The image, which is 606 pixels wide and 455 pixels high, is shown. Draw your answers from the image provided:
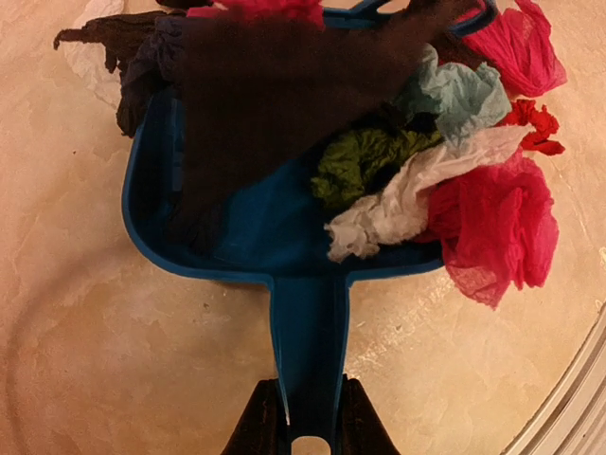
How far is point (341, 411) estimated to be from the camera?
0.07 m

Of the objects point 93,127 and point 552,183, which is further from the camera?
point 552,183

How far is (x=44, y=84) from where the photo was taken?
4.96 inches

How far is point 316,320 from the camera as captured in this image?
3.32 inches

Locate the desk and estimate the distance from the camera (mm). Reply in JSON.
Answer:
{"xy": [105, 352], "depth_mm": 112}

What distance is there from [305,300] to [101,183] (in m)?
0.10

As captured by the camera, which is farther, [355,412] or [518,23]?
[518,23]

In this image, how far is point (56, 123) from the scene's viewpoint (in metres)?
0.12

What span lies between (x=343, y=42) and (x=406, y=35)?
0.02m

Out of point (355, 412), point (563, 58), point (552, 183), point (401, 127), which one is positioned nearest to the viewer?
point (355, 412)

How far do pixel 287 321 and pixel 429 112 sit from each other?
0.239 feet

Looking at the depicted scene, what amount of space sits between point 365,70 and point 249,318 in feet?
0.31

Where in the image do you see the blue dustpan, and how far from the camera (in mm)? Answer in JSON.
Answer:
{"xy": [238, 238], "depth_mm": 114}

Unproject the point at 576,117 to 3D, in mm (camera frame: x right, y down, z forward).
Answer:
(188, -77, 168)

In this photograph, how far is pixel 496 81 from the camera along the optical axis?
8.4cm

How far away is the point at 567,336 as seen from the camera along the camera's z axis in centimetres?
14.0

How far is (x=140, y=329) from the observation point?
11.6cm

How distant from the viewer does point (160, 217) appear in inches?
3.99

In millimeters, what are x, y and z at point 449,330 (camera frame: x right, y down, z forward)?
(63, 44, 131)
